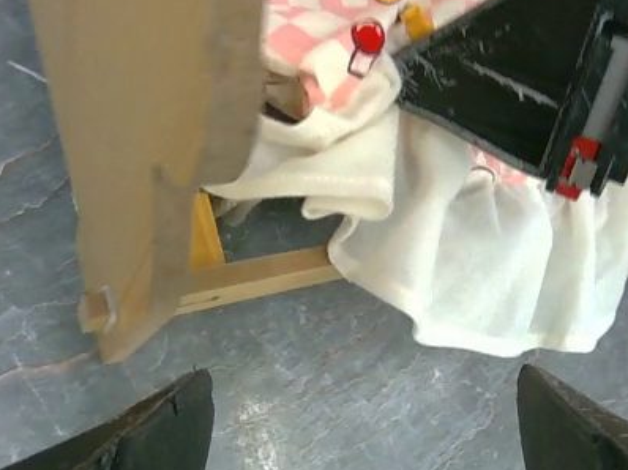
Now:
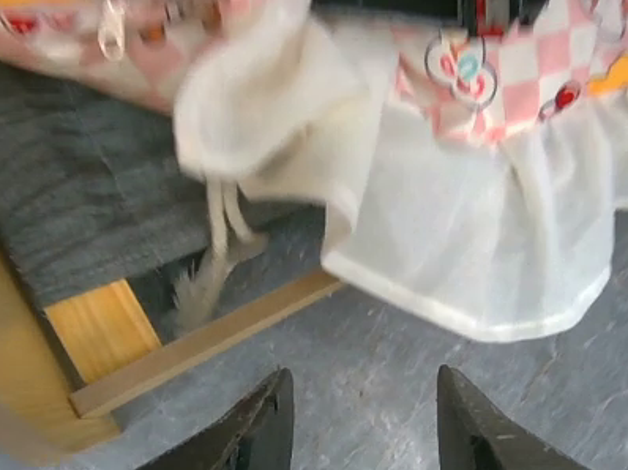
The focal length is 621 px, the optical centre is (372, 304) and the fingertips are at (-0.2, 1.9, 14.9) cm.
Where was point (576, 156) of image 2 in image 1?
[609, 209]
